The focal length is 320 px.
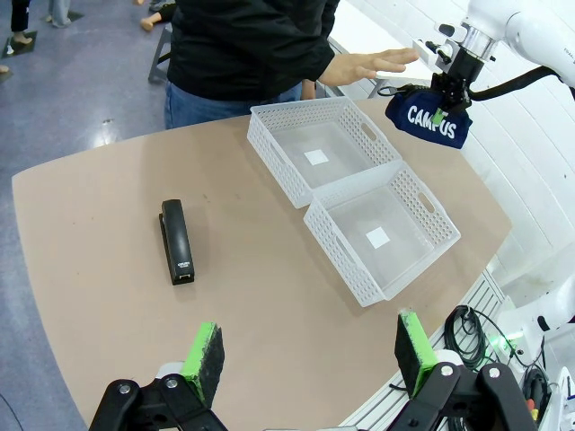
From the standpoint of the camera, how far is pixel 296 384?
43.1 centimetres

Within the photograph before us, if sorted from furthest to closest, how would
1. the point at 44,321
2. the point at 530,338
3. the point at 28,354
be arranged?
the point at 28,354, the point at 530,338, the point at 44,321

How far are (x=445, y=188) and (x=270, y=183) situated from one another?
542 mm

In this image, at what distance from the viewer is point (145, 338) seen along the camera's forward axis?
38.4 centimetres

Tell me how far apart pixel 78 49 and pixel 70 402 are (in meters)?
2.334

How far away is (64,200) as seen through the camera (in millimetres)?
420

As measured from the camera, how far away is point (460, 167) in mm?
965

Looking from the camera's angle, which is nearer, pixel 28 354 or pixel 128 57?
pixel 28 354

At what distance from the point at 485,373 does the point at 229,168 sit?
1.794 feet

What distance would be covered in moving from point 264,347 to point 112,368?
0.214m

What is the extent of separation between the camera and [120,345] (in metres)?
0.366

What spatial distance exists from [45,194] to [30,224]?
0.057m

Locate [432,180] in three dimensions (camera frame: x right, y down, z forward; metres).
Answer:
(0.389, -0.144, 0.842)

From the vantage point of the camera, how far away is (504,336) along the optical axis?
0.812 m

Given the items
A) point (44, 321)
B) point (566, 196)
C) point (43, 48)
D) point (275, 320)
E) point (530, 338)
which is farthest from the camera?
point (43, 48)

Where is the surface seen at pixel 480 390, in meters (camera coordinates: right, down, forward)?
(0.064, 0.054, 0.090)

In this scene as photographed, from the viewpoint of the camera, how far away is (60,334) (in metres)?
0.334

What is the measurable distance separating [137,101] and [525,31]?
1.976 meters

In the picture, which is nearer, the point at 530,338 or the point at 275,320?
the point at 275,320

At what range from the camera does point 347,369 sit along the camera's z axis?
47.3cm

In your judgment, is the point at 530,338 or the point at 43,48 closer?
the point at 530,338

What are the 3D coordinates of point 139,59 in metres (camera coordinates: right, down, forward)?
(-1.103, -1.242, 1.921)

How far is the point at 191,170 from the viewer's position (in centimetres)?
54.4
